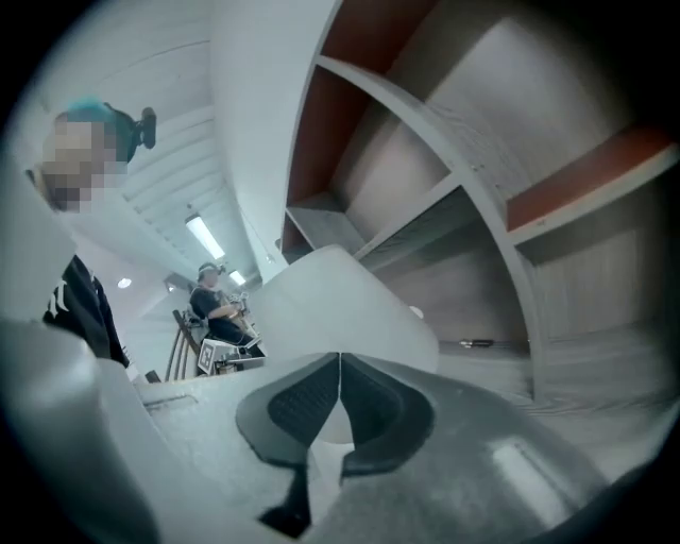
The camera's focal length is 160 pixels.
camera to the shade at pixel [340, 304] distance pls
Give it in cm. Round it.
14 cm

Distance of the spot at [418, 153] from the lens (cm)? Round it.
21 cm

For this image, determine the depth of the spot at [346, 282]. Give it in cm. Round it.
15 cm

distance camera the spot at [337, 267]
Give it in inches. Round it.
6 in

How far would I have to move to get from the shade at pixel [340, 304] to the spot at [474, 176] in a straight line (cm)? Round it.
15 cm

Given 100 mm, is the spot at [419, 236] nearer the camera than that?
no

